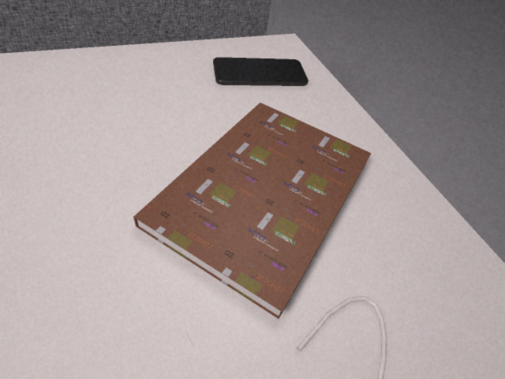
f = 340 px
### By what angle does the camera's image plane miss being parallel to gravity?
49 degrees.

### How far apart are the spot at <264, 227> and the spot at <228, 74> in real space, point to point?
0.29 m.

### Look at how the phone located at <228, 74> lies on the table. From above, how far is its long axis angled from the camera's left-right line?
9 degrees.

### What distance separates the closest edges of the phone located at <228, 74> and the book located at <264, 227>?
0.07 m.

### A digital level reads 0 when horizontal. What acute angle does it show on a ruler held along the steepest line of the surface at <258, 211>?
0 degrees.

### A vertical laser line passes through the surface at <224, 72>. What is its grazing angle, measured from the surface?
90 degrees.

